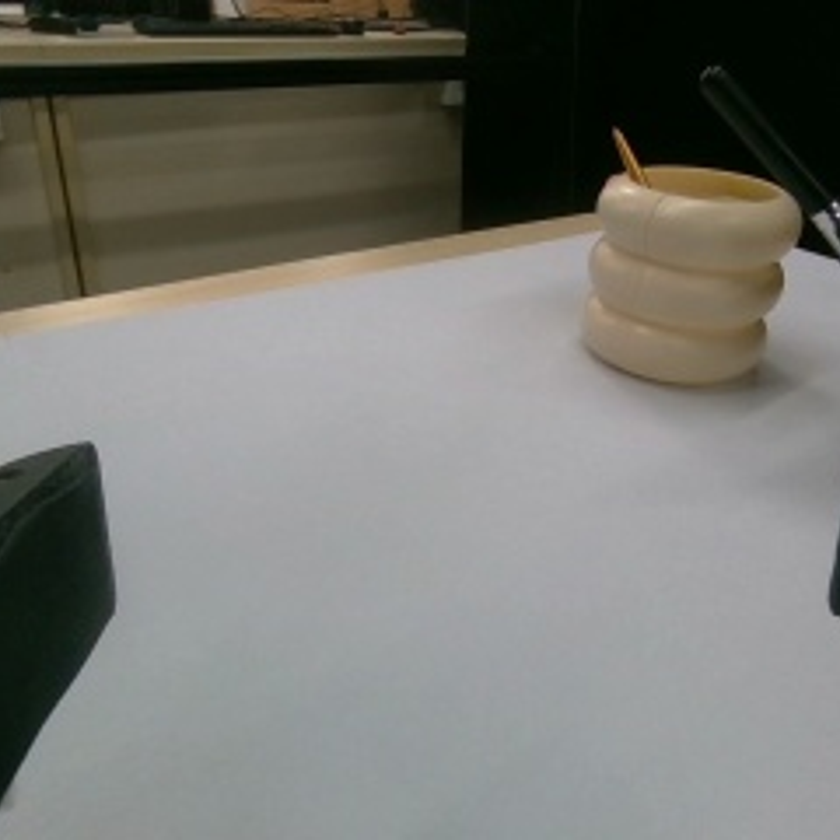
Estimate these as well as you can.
how wide the cream holder is? A rough figure will do. Just about 97 mm.
What's the range from the camera to the cream holder? A rough figure will do. About 364 mm.
